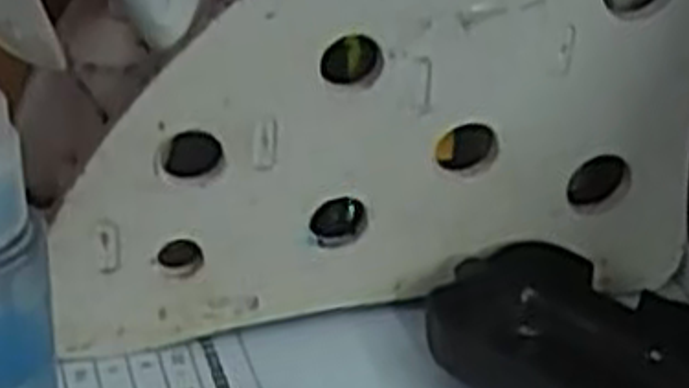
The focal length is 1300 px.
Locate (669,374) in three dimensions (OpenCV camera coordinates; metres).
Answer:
(0.086, 0.048, 0.336)

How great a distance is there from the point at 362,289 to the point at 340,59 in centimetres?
7.2

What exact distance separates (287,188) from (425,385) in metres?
0.06

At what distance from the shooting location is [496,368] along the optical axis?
341 mm

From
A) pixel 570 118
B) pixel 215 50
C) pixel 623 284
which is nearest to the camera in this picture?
pixel 215 50

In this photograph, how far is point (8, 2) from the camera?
0.24 m

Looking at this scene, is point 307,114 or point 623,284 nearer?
point 307,114

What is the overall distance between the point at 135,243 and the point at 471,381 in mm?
92

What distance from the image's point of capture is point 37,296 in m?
0.28

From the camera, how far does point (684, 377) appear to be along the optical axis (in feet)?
1.08

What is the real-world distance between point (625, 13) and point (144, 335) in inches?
5.88

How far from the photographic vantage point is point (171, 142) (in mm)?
318

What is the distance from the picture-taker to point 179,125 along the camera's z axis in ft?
1.03

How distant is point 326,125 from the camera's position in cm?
32.5

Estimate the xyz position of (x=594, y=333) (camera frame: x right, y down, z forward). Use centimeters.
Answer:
(6.8, 3.8, 34.9)

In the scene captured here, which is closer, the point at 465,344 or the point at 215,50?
the point at 215,50

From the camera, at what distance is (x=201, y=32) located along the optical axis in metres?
0.30

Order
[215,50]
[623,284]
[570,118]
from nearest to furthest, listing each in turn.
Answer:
[215,50] → [570,118] → [623,284]

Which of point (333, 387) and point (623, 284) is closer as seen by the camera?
point (333, 387)

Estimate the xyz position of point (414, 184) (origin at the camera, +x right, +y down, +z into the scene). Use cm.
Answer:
(1.8, -0.2, 34.1)

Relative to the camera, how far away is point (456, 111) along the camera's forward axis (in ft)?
1.08

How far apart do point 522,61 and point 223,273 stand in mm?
94

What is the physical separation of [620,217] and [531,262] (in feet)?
0.10
